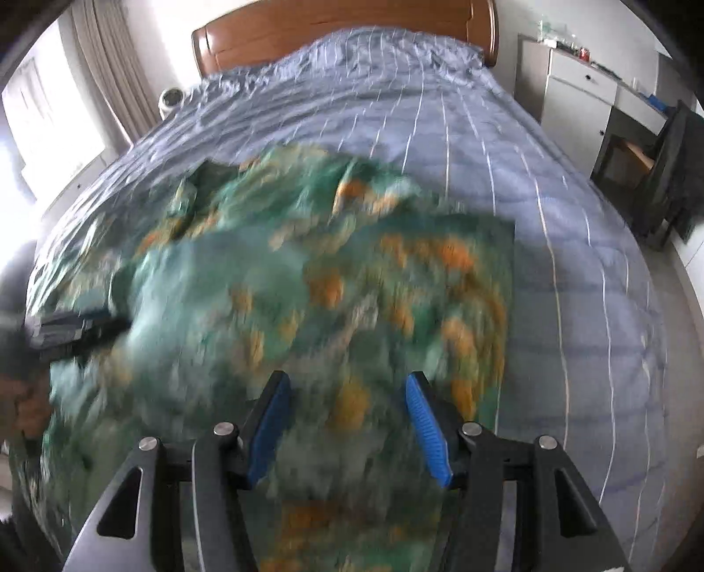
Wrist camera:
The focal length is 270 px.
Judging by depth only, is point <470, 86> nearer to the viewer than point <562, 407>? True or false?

False.

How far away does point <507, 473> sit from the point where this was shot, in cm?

~5.9 centimeters.

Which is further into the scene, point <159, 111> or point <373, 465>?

Point <159, 111>.

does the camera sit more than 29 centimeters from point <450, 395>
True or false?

False.

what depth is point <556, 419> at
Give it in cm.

~12.7 centimeters.

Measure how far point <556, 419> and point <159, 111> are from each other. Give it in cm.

~273.8 centimeters.

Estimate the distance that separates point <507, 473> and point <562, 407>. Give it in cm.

~12.0 centimeters.

